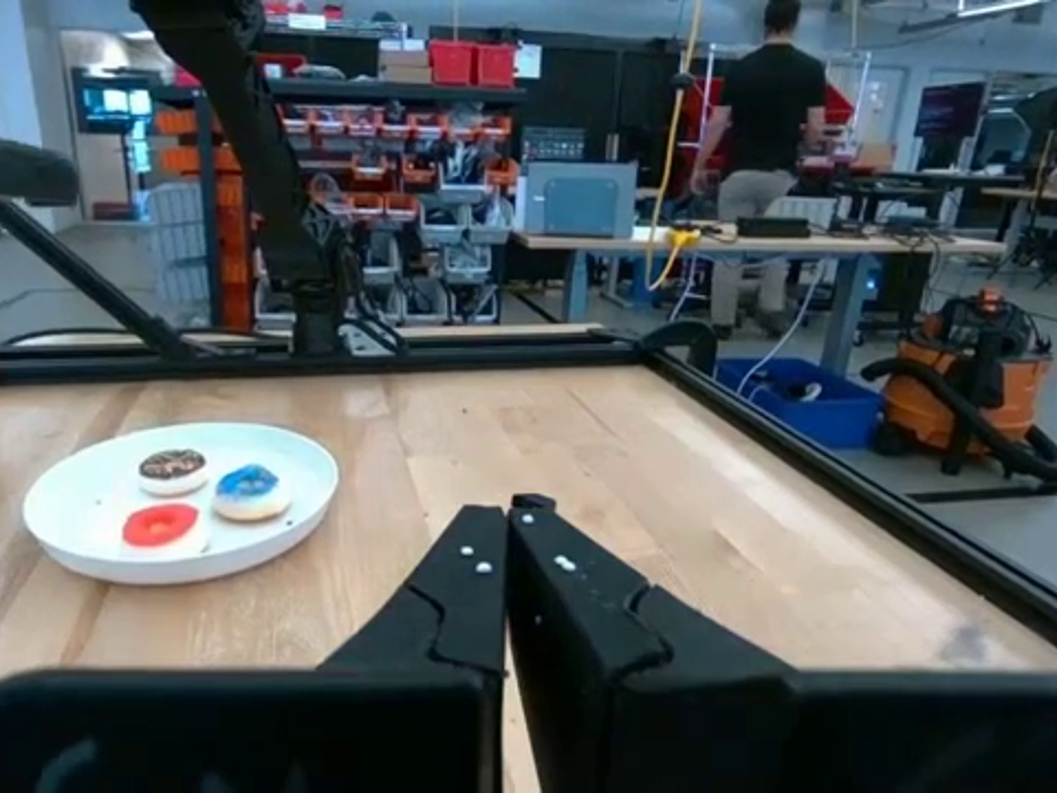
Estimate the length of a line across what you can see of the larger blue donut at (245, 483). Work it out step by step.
True size ≈ 4.0 cm
Opposite edges: (215, 485), (277, 478)
Size in the image = √((277 − 215)² + (485 − 478)²) = 62 px
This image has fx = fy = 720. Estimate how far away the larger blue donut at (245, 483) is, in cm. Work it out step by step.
Distance from the camera = focal length × true size ÷ size in the image = 720 × 4.0 ÷ 62 = 46.5 cm
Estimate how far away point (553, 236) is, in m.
2.27
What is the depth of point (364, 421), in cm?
62.3
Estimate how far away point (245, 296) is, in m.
2.65
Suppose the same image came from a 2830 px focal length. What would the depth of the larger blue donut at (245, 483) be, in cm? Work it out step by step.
Distance from the camera = focal length × true size ÷ size in the image = 2830 × 4.0 ÷ 62 = 182.6 cm
